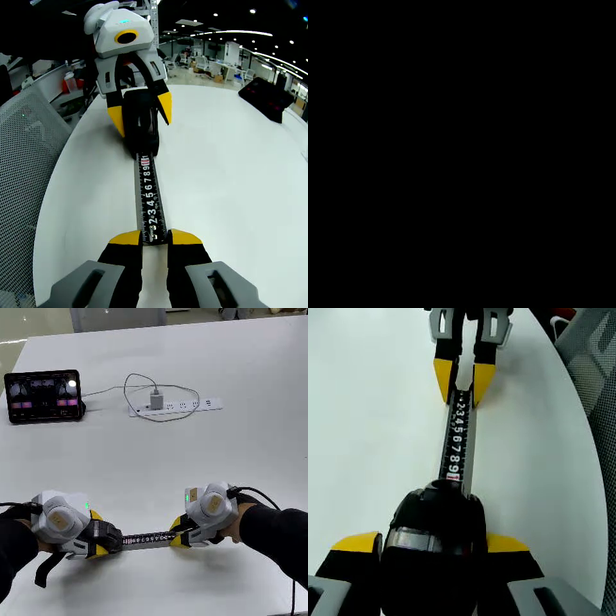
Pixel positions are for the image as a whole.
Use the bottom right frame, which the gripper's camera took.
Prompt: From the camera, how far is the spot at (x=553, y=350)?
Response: 283 mm

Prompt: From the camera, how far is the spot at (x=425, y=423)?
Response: 203 mm

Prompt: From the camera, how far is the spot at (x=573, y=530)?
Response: 158 mm

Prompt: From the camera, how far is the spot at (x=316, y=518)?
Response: 149 mm

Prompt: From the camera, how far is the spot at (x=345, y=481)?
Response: 169 mm

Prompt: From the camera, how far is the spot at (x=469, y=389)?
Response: 211 mm

